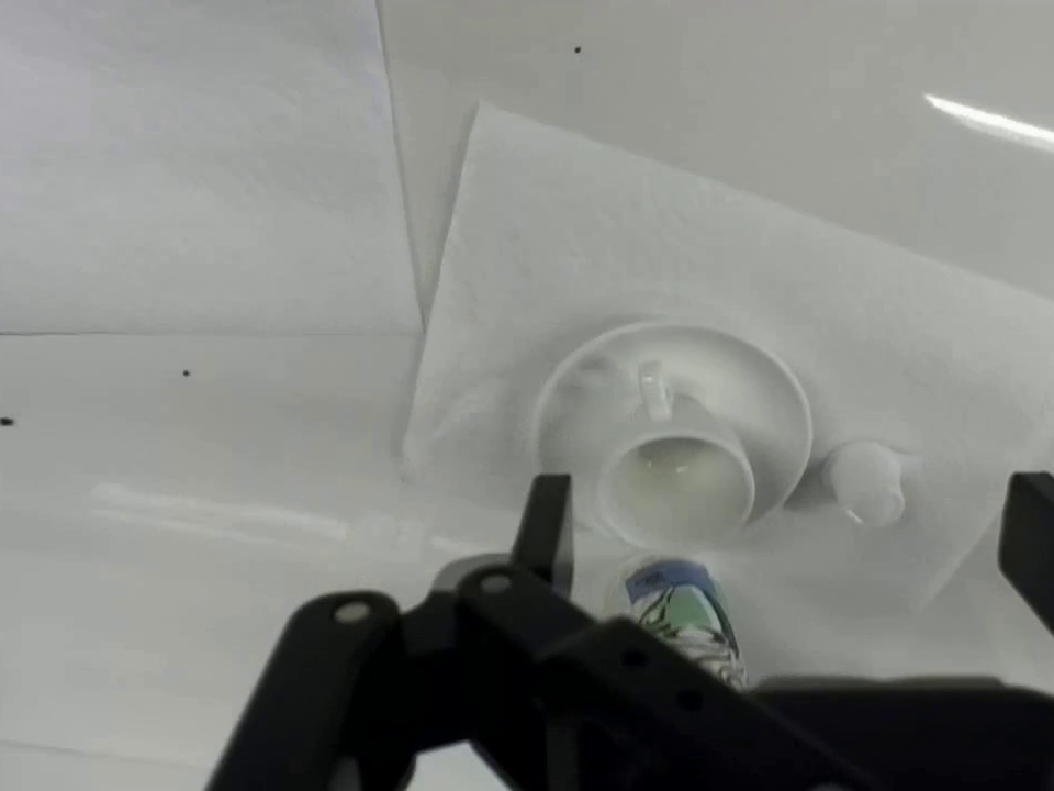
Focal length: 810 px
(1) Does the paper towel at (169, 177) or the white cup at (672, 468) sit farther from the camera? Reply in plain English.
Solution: When the paper towel at (169, 177) and the white cup at (672, 468) are compared by camera distance, the farther is the white cup.
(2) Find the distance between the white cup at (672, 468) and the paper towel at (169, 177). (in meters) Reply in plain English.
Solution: The vector from the white cup at (672, 468) to the paper towel at (169, 177) has a length of 0.24 metres.
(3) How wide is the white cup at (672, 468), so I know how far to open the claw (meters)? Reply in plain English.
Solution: A grasp on the white cup at (672, 468) requires a jaw opening of about 0.07 metres.
